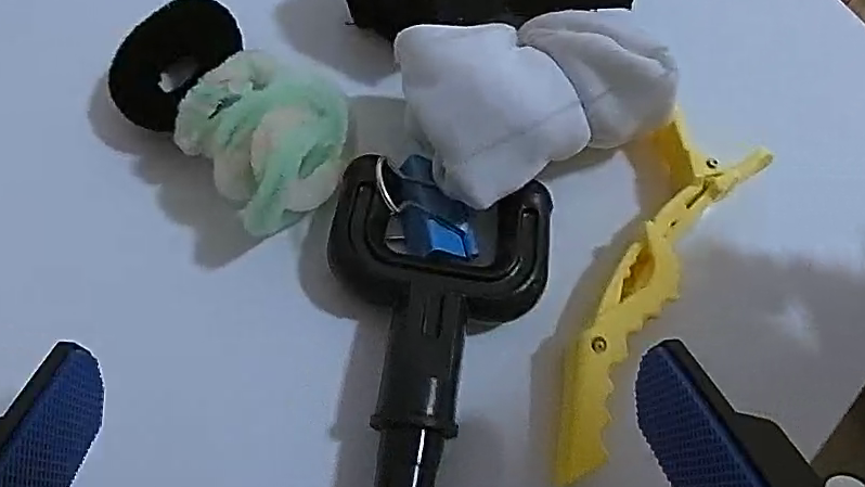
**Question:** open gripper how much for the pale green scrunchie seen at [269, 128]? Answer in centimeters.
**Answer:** 3.5 centimeters

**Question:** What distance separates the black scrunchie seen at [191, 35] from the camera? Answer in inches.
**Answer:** 6.6 inches

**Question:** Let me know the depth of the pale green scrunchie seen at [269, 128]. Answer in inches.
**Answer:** 5.7 inches

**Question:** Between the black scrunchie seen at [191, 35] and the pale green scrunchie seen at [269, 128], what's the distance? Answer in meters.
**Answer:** 0.043 meters

